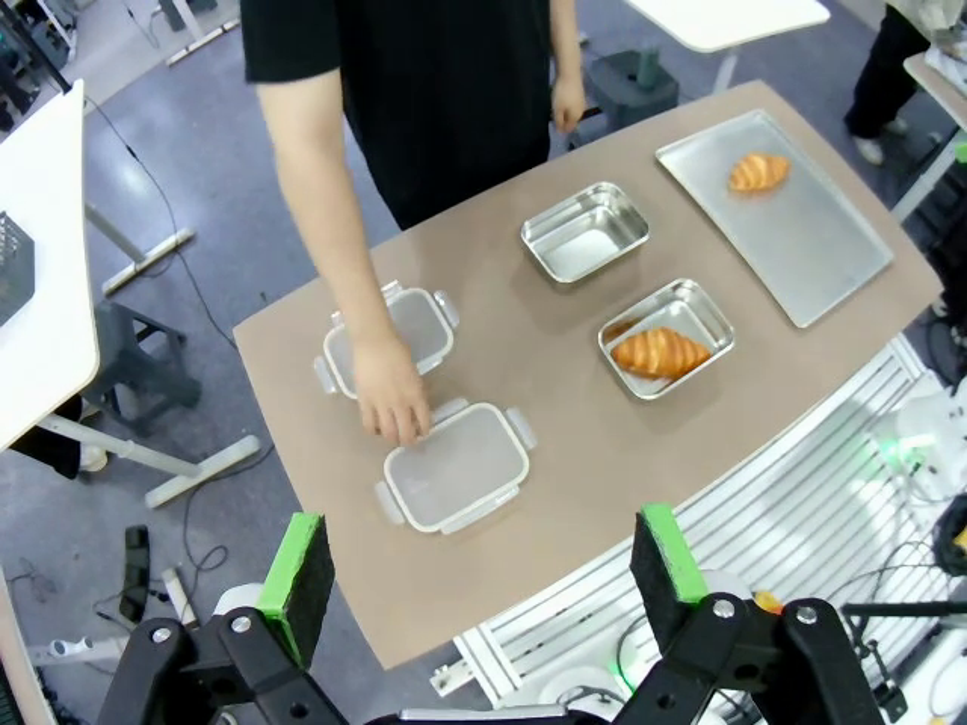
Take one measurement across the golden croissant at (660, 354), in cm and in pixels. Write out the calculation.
Actual size ≈ 7.2 cm
Opposite edges: (659, 378), (662, 329)
Size in pixels = sqrt((662 - 659)^2 + (378 - 329)^2) = 49 px
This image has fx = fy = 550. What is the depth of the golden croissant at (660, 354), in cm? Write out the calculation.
Depth = focal length * actual size / size in pixels = 550 * 7.2 / 49 = 80.8 cm
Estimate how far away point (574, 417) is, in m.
0.774
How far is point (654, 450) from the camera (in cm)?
74.9
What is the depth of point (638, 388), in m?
0.777
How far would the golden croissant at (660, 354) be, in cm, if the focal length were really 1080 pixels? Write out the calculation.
Depth = focal length * actual size / size in pixels = 1080 * 7.2 / 49 = 158.7 cm
